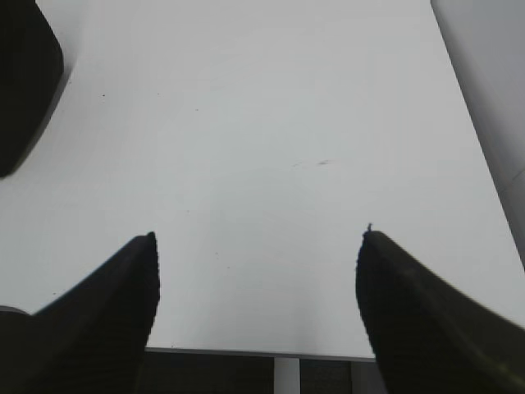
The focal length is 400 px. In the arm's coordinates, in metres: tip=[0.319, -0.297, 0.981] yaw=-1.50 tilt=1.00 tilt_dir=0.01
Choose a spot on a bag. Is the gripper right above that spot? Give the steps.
Bag: at (25, 74)
Spot straight below the gripper: (230, 372)
Offset right in the image ≈ -0.190 m
Offset up in the image ≈ 0.238 m
Image right, in the arm's axes = (cos(yaw), sin(yaw)) = (cos(-1.50), sin(-1.50)) = (0.071, -0.997)
Image up, in the arm's axes = (-sin(yaw), cos(yaw)) = (0.997, 0.071)
Move = offset right × image right + offset up × image up = -0.190 × (0.071, -0.997) + 0.238 × (0.997, 0.071) = (0.224, 0.206) m
Target = tip + move = (0.319, -0.297) + (0.224, 0.206) = (0.543, -0.091) m
Length of the move = √(0.224² + 0.206²) = 0.304 m
Lined up (within 0.02 m)? 0.304 ≥ 0.02, so no
